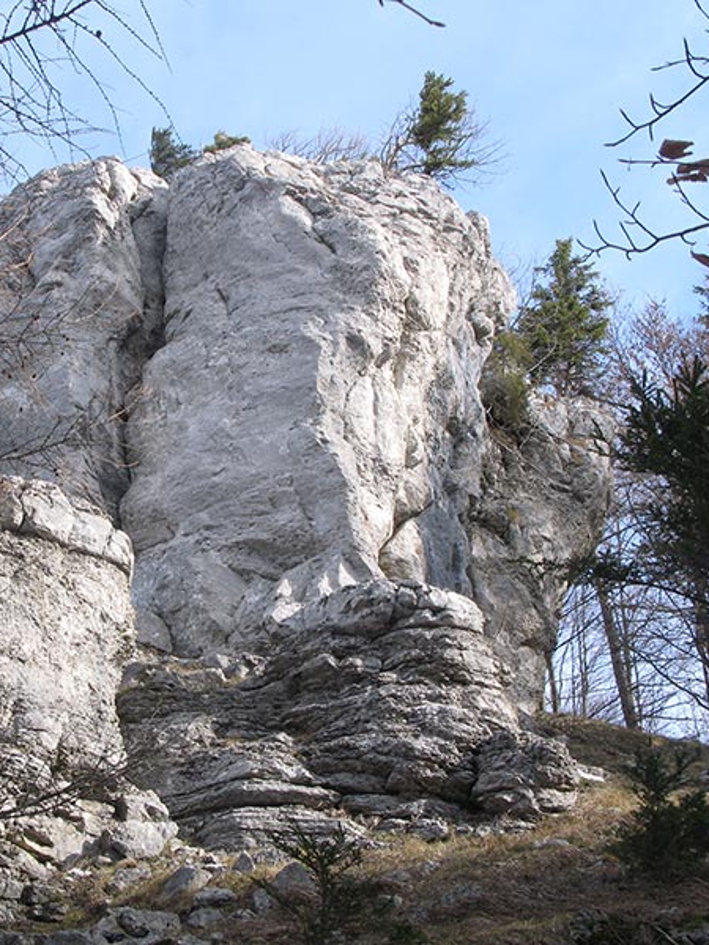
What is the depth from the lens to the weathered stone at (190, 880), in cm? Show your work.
Opposite edges: (162, 888), (213, 876)
Real size across the view ~ 33.5 cm
Apparent size = sqrt((213 - 162)**2 + (888 - 876)**2) = 52 px
Focal length ~ 1280 px
Distance from the camera = focal length * real size / apparent size = 1280 * 33.5 / 52 = 824.6 cm
